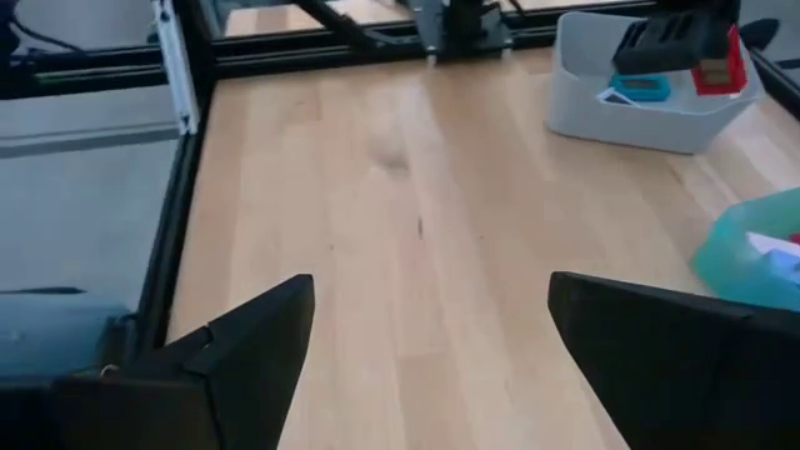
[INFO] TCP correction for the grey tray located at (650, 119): right: 26 centimetres, up: 1 centimetre
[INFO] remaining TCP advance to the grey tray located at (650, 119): 34 centimetres
